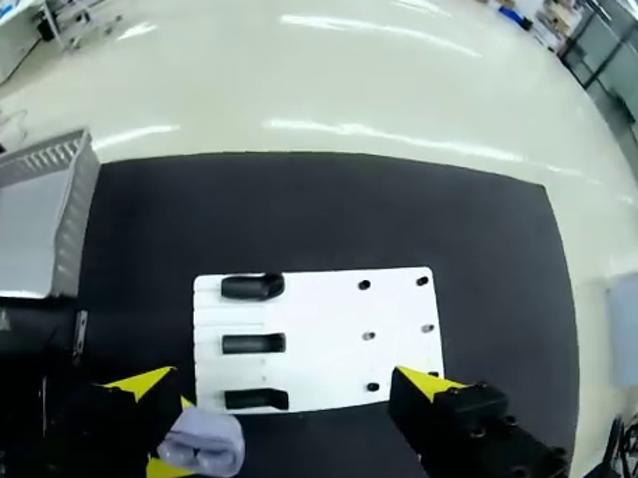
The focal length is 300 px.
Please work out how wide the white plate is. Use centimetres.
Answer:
Approximately 15.9 centimeters.
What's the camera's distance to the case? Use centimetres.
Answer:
13.3 centimeters or so.
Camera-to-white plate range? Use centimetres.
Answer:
The camera is 32.8 centimeters from the white plate.
